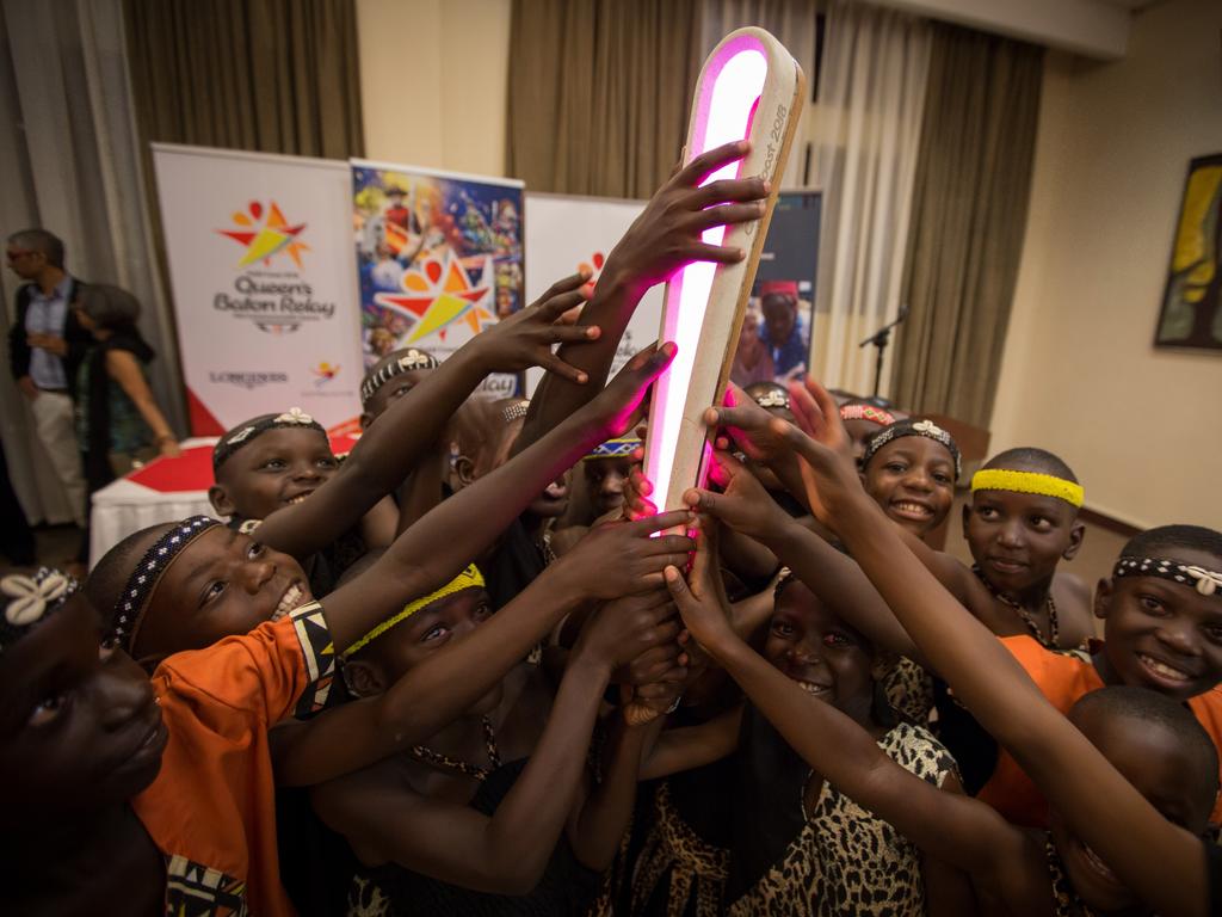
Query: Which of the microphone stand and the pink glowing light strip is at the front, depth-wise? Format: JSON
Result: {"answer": "pink glowing light strip"}
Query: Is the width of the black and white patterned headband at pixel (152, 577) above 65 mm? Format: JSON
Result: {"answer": false}
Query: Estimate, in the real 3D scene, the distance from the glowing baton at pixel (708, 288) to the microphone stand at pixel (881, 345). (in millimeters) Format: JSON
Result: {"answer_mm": 2408}
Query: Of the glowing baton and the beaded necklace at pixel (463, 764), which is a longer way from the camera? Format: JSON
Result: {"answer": "beaded necklace"}
